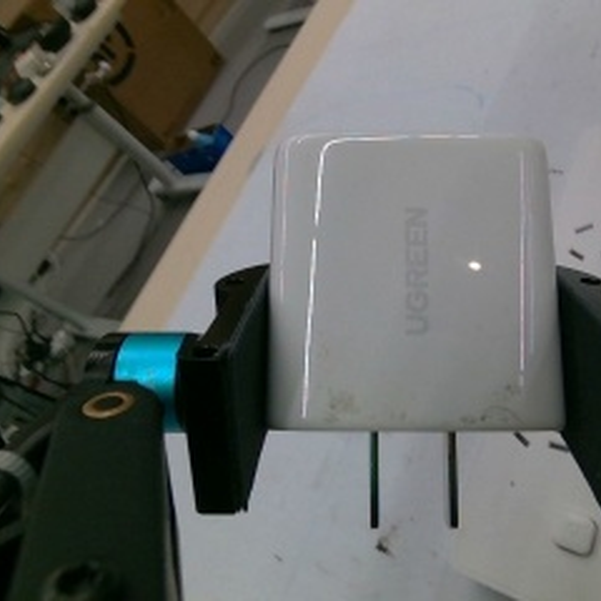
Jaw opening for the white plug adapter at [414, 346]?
5 cm

